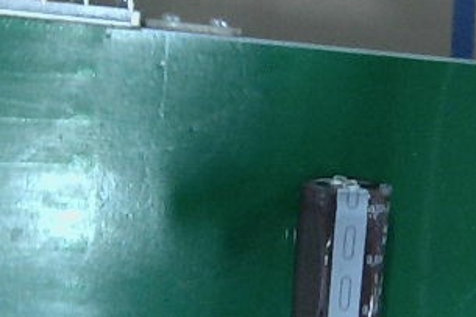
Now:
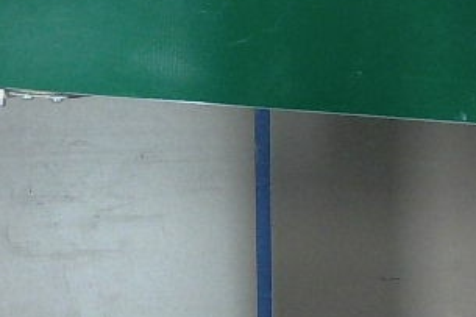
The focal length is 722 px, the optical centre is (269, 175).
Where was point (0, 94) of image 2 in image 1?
out of view
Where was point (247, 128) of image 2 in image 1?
out of view
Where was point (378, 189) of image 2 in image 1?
out of view
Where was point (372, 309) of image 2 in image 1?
out of view
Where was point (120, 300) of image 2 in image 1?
out of view
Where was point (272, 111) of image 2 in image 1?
out of view
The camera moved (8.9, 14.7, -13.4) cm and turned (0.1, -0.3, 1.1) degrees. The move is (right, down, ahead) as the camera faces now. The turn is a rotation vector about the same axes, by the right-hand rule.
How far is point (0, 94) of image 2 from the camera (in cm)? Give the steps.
Same point in image 1: out of view, so can't triangulate
Depth ≈ 39.3 cm
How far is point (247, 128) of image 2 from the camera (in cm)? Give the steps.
Same point in image 1: out of view, so can't triangulate
Depth ≈ 47.5 cm
